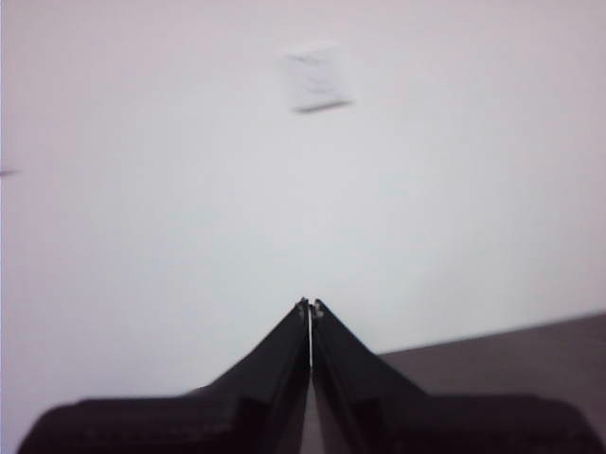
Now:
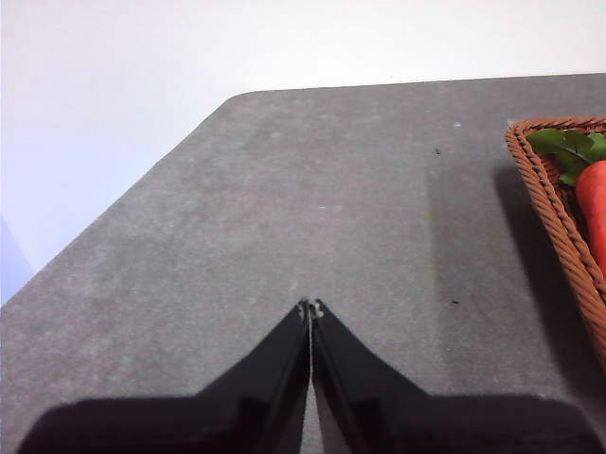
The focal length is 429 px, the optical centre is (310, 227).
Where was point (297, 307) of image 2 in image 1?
on the gripper
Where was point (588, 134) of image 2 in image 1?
out of view
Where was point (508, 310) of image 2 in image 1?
out of view
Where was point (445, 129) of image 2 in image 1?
hidden
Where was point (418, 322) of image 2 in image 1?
out of view
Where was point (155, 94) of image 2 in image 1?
hidden
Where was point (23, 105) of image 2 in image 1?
out of view
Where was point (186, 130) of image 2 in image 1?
hidden
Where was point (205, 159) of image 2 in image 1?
out of view
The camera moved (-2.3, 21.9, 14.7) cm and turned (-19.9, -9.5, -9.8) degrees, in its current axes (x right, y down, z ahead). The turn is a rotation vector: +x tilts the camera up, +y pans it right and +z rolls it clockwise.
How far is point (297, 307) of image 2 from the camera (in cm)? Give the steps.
Same point in image 1: it moves with the camera, so can't triangulate
Depth ≈ 12.3 cm
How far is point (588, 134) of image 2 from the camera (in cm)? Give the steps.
Same point in image 1: out of view, so can't triangulate
Depth ≈ 35.8 cm
